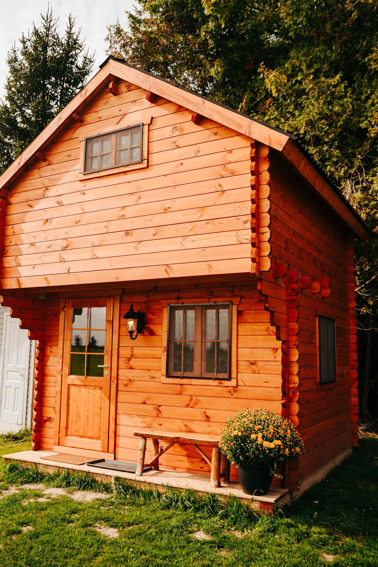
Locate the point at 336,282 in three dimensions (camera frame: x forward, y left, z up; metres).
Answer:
(8.81, -2.83, 0.02)

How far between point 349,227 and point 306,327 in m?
3.11

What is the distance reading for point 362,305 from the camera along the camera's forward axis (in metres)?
11.9

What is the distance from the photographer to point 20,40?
72.1ft

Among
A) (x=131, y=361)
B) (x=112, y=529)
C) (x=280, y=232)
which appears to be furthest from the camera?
(x=131, y=361)

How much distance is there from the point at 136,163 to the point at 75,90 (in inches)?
729

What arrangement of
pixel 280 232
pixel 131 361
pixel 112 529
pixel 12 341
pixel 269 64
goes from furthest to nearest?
pixel 269 64
pixel 12 341
pixel 131 361
pixel 280 232
pixel 112 529

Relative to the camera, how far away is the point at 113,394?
282 inches

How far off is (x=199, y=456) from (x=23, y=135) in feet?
63.3

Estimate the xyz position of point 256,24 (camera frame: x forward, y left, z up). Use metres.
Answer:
(14.17, -2.10, 8.10)

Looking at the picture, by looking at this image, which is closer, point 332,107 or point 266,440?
point 266,440

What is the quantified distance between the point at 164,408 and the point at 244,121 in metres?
4.06

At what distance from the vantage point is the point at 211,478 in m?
5.65

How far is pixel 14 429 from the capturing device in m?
10.7

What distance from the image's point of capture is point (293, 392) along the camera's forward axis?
5891mm

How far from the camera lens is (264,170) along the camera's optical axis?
5.37m

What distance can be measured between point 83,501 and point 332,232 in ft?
20.2

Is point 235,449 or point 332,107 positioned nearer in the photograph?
point 235,449

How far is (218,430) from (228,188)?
125 inches

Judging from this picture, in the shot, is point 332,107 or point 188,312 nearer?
point 188,312

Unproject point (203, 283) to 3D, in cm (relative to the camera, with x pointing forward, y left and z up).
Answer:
(654, -21, 0)

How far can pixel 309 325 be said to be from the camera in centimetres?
691

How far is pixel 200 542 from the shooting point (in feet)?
15.0
